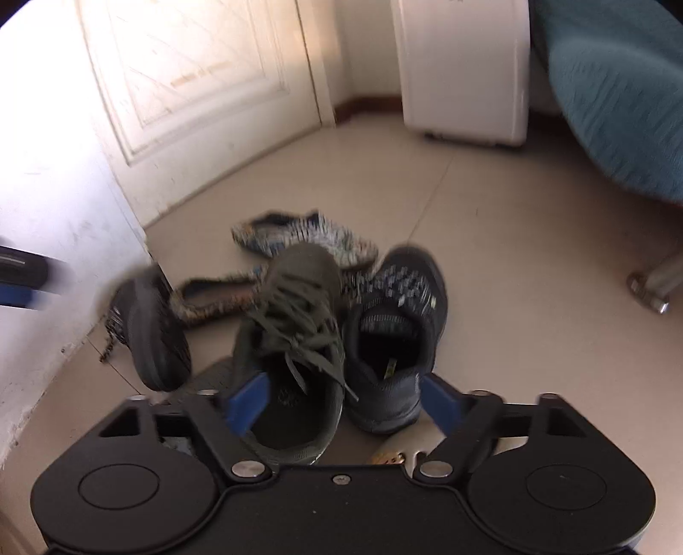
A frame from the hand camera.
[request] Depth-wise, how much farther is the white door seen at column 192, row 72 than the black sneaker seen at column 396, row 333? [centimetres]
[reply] 33 centimeters
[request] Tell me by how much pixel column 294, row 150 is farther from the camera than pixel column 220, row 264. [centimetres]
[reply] 36 centimeters
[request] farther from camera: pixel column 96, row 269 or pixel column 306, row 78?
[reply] pixel column 306, row 78
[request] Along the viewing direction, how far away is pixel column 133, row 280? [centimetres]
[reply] 40 centimeters
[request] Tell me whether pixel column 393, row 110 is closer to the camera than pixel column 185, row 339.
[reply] no
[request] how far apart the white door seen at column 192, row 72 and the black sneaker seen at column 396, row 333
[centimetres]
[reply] 83 centimeters
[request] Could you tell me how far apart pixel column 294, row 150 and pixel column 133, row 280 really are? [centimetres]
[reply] 66 centimeters
